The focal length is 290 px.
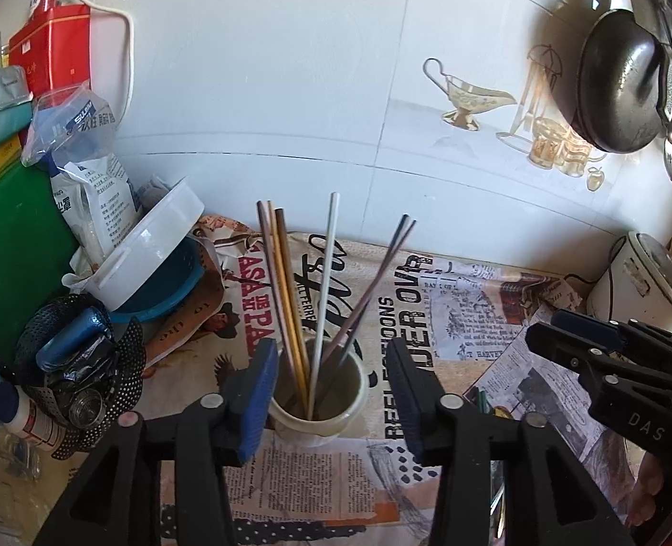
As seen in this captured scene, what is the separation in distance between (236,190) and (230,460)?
38.0 centimetres

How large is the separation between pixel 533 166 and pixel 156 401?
0.585 meters

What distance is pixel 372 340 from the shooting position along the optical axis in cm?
37.7

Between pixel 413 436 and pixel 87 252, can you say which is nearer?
pixel 413 436

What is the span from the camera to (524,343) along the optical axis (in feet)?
1.302

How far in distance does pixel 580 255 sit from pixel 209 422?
648 mm

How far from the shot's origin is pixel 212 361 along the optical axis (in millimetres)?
320

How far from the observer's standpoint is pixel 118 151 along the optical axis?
327 mm

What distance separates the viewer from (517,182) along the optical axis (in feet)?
1.179

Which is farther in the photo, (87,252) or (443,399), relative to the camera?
(87,252)

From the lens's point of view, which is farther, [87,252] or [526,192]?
[526,192]

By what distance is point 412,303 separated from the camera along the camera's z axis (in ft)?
1.417

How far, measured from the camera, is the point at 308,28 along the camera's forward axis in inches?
9.45

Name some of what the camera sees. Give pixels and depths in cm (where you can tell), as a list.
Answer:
- dark wok [619, 79]
- white rice cooker [643, 279]
- white cup [317, 423]: 20.3 cm
- black perforated steamer [130, 368]: 24.6 cm
- blue colander [163, 297]: 31.2 cm

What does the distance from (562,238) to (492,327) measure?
22.3 centimetres

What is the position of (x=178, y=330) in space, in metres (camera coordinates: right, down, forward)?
(-0.190, 0.070, 0.313)

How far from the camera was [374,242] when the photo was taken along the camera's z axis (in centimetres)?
44.6

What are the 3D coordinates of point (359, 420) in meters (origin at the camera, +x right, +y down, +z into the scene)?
(0.026, 0.163, 0.296)
